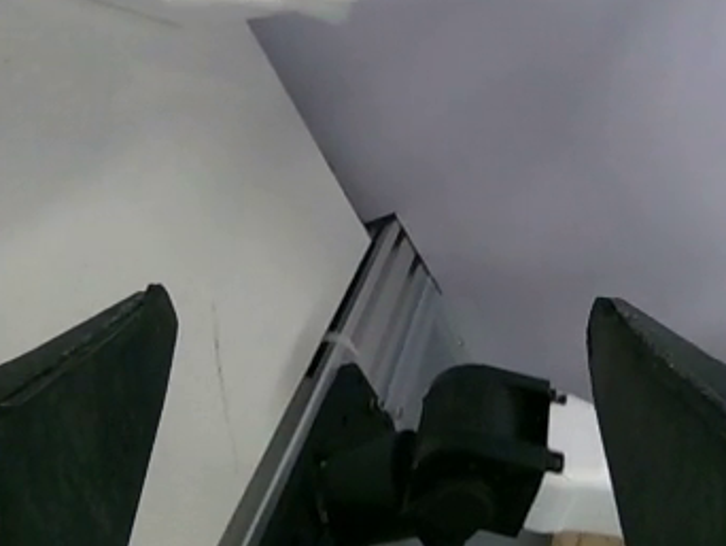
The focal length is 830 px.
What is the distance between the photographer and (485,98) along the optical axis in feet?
2.174

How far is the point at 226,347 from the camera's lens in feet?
1.627

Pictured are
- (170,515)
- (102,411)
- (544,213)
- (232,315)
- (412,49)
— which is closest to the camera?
(102,411)

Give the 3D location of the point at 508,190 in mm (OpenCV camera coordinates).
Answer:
(125, -71, 703)

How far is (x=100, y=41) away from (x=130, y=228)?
0.112 metres

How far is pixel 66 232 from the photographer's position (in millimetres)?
414

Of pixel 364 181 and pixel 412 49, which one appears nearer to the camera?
pixel 412 49

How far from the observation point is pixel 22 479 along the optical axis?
0.098 metres

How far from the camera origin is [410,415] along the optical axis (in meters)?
0.668

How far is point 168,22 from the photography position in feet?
1.756

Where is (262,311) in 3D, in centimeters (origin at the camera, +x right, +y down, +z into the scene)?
(-6.4, 2.4, 53.8)

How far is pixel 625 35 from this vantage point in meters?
0.604

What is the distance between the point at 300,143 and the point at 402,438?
25.7 centimetres

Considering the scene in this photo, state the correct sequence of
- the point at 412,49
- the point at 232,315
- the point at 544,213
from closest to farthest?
1. the point at 232,315
2. the point at 412,49
3. the point at 544,213

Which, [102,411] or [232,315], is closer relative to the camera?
[102,411]

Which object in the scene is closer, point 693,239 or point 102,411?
point 102,411

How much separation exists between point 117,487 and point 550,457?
340 millimetres

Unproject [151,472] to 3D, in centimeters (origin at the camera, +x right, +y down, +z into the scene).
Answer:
(-10.3, 9.7, 42.1)

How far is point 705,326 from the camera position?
2.382 ft

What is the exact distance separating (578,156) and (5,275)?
45.5 cm

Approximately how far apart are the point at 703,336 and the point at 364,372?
323 millimetres

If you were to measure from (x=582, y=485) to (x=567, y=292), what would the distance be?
13.00 inches

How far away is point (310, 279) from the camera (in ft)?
1.972
